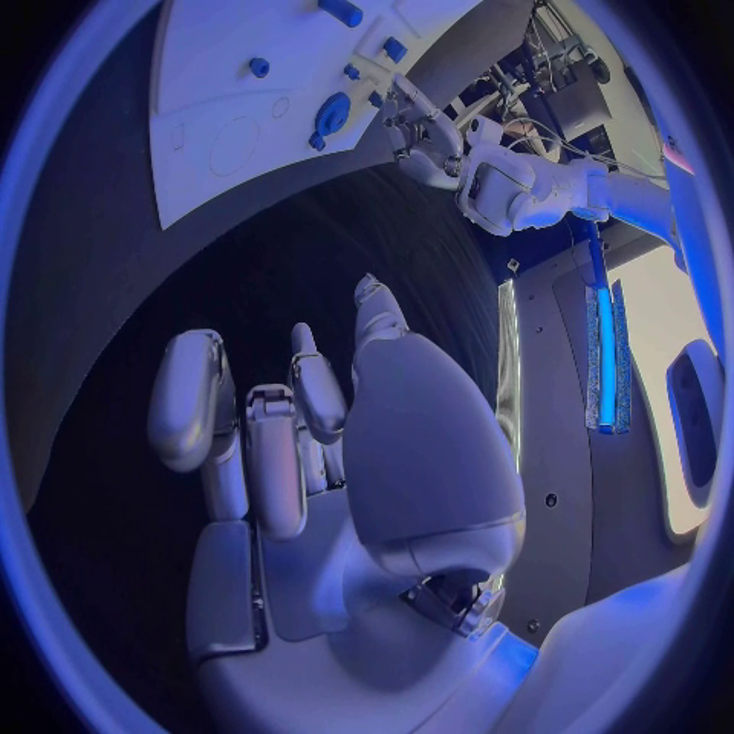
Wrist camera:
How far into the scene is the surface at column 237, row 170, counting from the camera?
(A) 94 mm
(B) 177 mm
B

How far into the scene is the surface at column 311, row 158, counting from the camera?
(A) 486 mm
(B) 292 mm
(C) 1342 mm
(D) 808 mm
B

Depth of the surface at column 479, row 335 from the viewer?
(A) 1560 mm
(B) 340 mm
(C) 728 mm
A

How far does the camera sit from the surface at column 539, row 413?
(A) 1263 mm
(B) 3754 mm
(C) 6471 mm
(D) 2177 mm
A

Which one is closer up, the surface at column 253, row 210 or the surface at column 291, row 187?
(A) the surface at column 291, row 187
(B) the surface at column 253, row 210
B

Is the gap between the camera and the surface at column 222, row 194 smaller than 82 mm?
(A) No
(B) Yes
A

